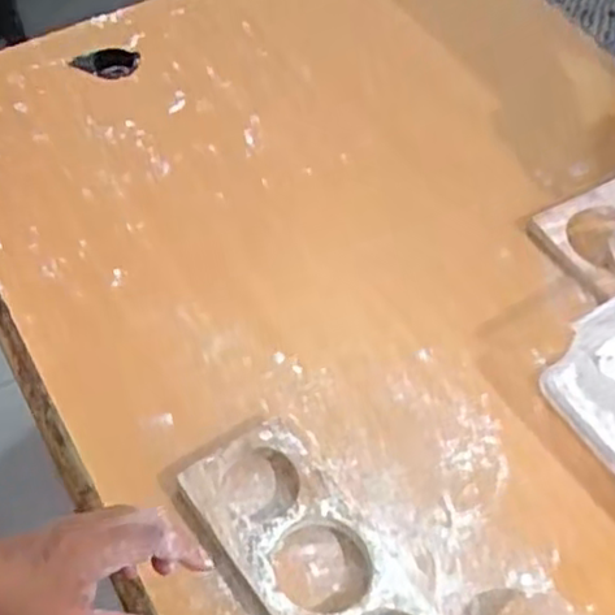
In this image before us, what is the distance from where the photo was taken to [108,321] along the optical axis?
0.700 metres

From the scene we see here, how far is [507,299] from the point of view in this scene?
2.513 ft

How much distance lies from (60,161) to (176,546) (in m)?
0.469

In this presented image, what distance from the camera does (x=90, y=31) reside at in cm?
90.6

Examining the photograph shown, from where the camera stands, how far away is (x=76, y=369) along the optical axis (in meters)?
0.678

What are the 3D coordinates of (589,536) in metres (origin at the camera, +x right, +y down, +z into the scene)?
(0.204, 0.168, 0.629)

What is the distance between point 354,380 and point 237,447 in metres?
0.116

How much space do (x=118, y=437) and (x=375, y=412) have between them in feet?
0.674

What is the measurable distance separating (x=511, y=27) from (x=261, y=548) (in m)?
0.682

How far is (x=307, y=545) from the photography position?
1.997 ft

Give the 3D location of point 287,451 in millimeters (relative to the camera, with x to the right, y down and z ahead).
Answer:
(-15, 109, 624)

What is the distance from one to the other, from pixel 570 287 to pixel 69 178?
47.6cm

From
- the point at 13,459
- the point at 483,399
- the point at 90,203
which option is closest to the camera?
the point at 483,399

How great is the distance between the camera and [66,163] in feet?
2.653

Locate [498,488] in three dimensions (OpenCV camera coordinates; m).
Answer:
(0.143, 0.138, 0.647)

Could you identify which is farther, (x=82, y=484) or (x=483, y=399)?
(x=483, y=399)

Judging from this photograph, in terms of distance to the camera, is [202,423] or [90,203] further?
[90,203]

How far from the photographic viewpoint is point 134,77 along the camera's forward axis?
88.3cm

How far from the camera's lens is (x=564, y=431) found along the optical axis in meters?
0.678

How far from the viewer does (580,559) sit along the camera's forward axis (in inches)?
24.35

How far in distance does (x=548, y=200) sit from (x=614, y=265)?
3.86 inches

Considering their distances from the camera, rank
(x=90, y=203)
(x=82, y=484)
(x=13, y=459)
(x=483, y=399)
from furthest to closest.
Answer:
1. (x=13, y=459)
2. (x=90, y=203)
3. (x=483, y=399)
4. (x=82, y=484)

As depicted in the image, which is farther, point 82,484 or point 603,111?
point 603,111
